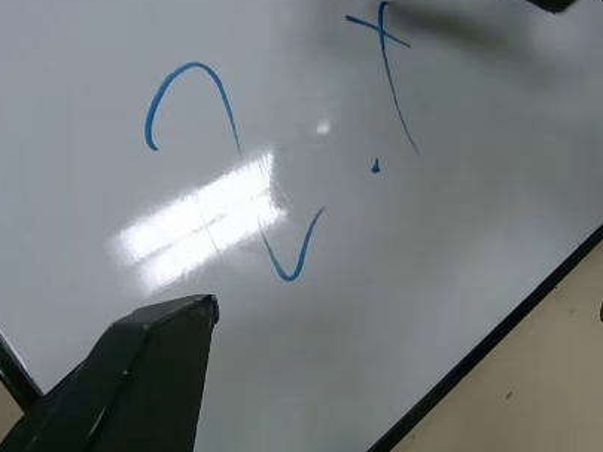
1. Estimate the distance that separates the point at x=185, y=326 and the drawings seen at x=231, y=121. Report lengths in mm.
about 95 mm
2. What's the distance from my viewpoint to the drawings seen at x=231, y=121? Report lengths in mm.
about 174 mm
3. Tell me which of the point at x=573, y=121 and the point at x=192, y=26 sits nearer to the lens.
the point at x=192, y=26
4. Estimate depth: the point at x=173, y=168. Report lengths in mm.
about 164 mm
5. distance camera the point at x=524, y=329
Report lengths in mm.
about 195 mm
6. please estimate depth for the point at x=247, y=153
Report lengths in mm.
about 173 mm
